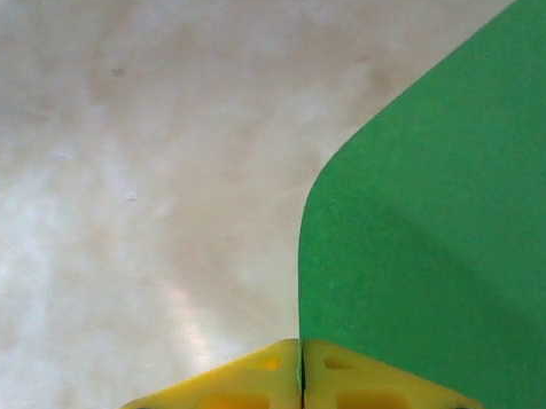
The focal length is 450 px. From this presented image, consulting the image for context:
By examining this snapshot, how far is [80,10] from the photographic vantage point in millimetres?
217

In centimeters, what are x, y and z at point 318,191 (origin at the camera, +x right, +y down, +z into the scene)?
(1.5, -0.4, 14.5)

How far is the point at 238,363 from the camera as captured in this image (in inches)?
3.15

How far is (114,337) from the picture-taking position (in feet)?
0.542

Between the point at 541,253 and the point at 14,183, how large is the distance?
20.5 centimetres

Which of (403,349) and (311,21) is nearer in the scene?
(403,349)

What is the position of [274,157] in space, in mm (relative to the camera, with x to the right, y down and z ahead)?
(1, -17, 159)

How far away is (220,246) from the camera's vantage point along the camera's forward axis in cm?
15.9

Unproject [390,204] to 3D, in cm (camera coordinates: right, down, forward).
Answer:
(3.5, 0.0, 13.1)

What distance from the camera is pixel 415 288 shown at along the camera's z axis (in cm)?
12.3

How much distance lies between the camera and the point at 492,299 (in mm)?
116

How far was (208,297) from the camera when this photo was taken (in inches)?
6.13

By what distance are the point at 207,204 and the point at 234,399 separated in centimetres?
9.9

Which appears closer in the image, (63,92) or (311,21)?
(311,21)

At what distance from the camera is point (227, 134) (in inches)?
6.64

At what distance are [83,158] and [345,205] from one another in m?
0.118

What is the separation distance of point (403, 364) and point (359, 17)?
119 mm

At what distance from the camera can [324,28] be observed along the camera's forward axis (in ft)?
0.541

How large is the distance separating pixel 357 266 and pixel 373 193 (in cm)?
2.2

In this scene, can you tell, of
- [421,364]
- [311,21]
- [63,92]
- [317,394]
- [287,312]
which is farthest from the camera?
[63,92]

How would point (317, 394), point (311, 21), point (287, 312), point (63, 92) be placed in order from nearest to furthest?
point (317, 394)
point (287, 312)
point (311, 21)
point (63, 92)

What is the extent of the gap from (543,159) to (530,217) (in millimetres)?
17
